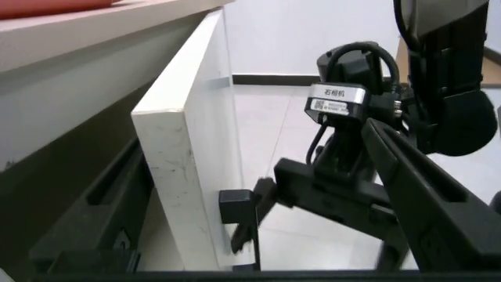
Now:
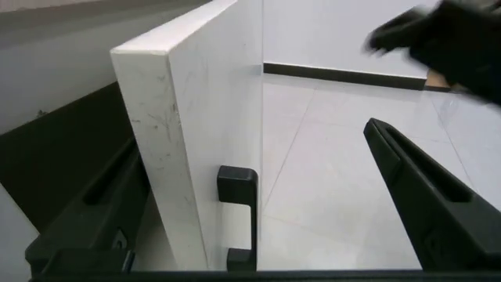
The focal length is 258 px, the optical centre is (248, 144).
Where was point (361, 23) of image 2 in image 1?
[326, 29]
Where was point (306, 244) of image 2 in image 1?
[298, 250]
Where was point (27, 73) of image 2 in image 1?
out of view
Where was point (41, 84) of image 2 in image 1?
[3, 141]
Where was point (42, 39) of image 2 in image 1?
out of view
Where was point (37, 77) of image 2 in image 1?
out of view
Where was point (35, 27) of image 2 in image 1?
out of view
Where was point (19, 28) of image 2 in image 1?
out of view
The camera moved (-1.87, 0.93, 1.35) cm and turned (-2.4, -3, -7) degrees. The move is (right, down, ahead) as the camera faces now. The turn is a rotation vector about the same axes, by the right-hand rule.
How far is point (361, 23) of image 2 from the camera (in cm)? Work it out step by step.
Same point in image 1: (326, 29)
Lens distortion: small
Corrected for the turn = (326, 29) rotated by (2.4, 3, 7) degrees = (357, 25)
Disparity in x = 357 - 361 = -4 px, too small to triangulate
Depth: about 166.3 cm
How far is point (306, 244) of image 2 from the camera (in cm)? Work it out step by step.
Same point in image 1: (298, 250)
Lens distortion: small
Corrected for the turn = (298, 250) rotated by (2.4, 3, 7) degrees = (299, 245)
Disparity in x = 299 - 306 = -7 px, too small to triangulate
Depth: about 72.0 cm
